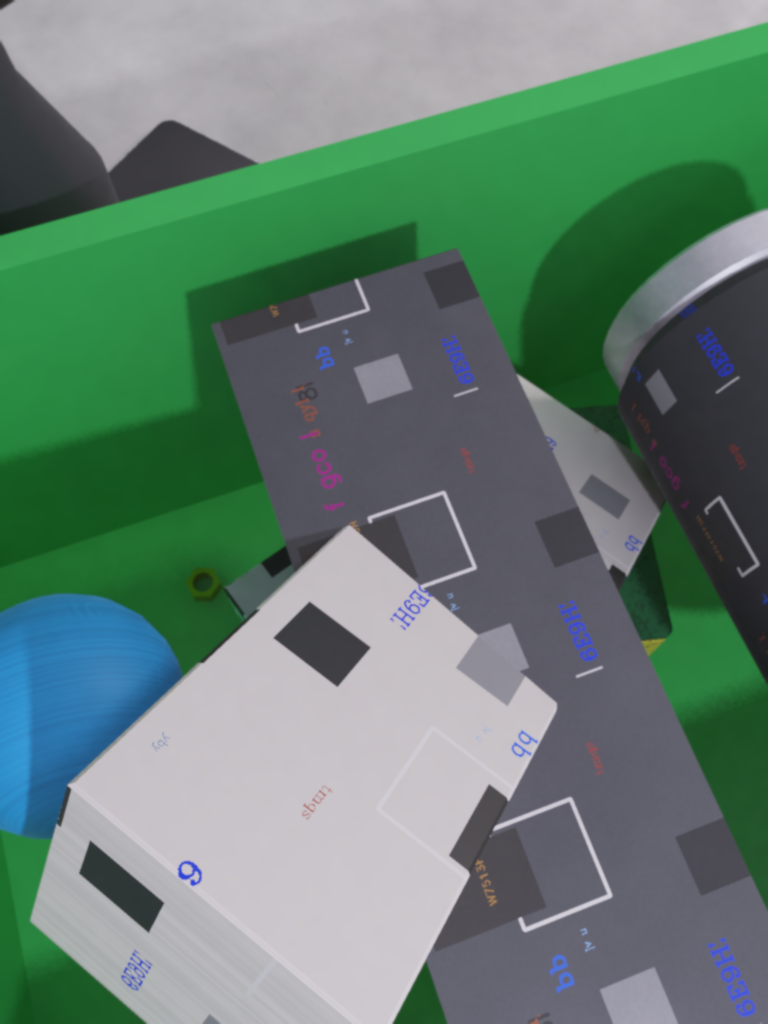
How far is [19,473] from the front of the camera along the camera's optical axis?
32.8 cm

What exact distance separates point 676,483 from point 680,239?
0.459 feet

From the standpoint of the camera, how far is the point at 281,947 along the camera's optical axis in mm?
145

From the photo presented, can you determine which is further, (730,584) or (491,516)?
(730,584)

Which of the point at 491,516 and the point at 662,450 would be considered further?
the point at 662,450

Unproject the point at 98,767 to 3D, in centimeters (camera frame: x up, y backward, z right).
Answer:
(-4.5, -15.5, -5.0)

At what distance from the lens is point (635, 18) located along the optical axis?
0.527 metres

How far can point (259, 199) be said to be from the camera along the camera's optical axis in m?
0.252

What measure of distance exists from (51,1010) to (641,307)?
31.1 cm

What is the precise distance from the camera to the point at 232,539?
389mm

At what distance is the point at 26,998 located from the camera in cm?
31.4

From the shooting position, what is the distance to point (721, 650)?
0.366m

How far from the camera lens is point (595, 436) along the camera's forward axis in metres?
0.294

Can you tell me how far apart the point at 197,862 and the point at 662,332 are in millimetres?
184

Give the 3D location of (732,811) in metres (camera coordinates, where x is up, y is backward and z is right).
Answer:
(-0.115, -0.341, 0.134)

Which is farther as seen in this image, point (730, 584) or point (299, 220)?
point (299, 220)

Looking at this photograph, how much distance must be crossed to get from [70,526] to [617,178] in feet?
0.834
